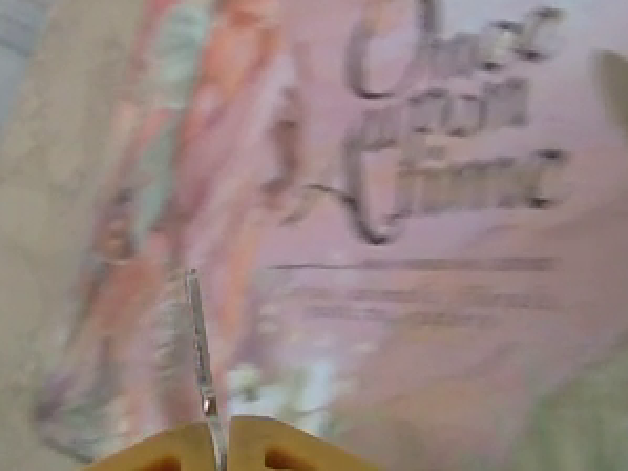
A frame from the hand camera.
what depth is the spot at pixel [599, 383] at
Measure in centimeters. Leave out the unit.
13
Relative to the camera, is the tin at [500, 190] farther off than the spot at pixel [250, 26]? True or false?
false
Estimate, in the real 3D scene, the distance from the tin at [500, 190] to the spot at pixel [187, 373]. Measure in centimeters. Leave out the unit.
10
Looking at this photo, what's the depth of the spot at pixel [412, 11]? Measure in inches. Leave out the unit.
7
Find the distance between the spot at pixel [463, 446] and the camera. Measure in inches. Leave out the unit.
6
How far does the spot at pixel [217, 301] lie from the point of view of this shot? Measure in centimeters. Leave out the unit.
21
